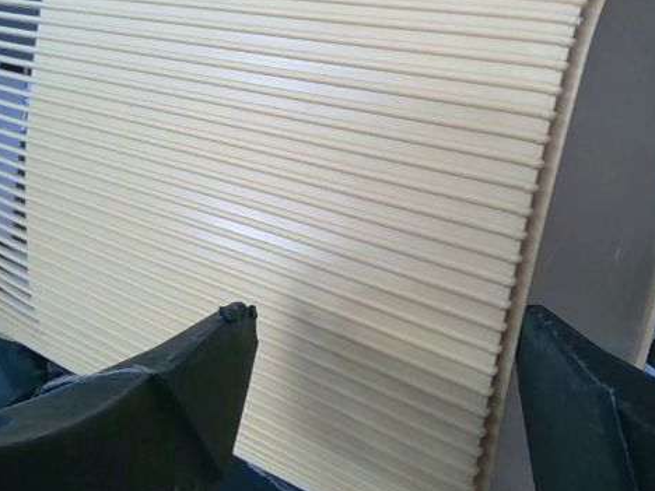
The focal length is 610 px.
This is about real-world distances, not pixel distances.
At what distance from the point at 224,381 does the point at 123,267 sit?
0.088m

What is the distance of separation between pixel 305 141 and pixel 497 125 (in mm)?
49

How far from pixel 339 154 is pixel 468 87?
0.035 meters

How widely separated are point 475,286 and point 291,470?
85mm

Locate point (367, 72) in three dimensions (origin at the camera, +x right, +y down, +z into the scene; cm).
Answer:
(1.0, -4.1, 14.5)

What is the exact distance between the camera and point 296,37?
0.510 feet

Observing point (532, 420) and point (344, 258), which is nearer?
point (532, 420)

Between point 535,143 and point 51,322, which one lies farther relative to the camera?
point 51,322

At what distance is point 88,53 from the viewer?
0.202m

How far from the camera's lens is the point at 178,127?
178 millimetres

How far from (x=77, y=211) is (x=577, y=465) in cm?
17.9

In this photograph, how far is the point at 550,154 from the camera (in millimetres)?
123

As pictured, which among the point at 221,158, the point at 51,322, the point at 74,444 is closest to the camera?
the point at 74,444

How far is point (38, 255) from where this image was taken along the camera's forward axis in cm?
23.5

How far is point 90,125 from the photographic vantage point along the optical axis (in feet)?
0.669

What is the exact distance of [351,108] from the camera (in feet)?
0.483

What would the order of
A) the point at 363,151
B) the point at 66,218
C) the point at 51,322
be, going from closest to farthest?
the point at 363,151
the point at 66,218
the point at 51,322

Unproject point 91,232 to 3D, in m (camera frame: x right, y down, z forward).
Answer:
(-0.076, -0.004, 0.210)

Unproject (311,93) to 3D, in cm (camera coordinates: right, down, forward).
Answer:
(-0.3, -3.8, 15.3)

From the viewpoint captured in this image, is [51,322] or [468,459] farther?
[51,322]

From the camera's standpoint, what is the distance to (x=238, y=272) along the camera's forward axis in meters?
0.169

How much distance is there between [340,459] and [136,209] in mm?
96

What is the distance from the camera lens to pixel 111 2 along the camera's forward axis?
0.641 feet
